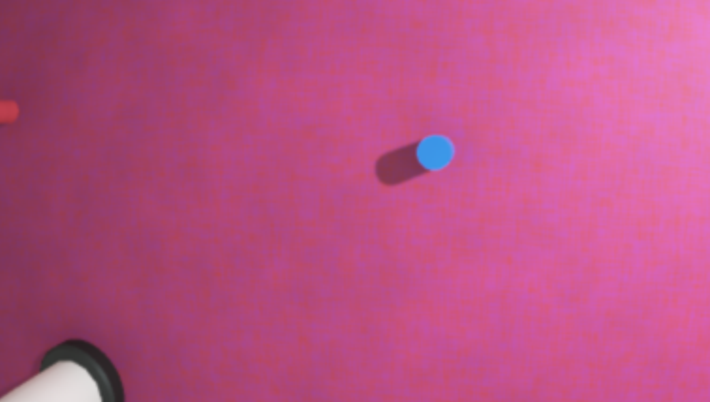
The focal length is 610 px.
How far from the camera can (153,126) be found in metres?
0.47

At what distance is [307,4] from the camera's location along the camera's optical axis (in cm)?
43.3

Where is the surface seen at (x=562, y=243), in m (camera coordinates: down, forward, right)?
(0.029, 0.414, 0.148)

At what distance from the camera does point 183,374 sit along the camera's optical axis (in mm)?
493

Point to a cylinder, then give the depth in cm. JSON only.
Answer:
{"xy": [434, 151], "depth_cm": 39.2}

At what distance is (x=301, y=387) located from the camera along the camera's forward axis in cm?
47.1

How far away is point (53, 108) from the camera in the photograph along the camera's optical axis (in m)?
0.49

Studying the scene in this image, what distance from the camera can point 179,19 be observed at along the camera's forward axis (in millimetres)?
456

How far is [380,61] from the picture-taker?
0.43m

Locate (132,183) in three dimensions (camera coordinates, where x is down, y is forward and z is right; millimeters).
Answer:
(-17, 480, -184)

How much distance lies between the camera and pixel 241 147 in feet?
1.50
